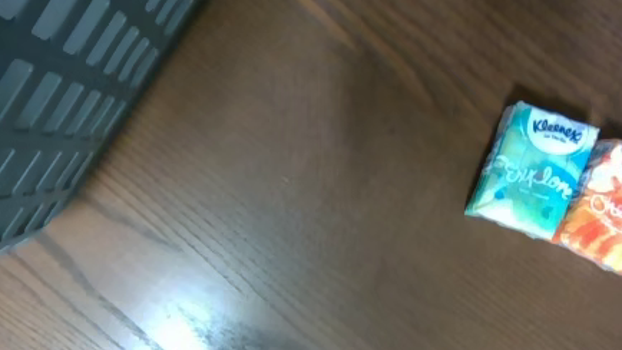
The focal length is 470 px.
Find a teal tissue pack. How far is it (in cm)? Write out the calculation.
Pixel: (522, 197)
Edges: (512, 227), (553, 112)
Apparent size = sqrt((553 - 512)^2 + (227 - 112)^2) = 122 px
Physical size: about 7.3 cm
Distance = focal length * physical size / apparent size = 470 * 7.3 / 122 = 28.1 cm
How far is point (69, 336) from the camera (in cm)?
34.5
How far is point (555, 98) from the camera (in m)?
0.306
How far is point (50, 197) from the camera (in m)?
0.286
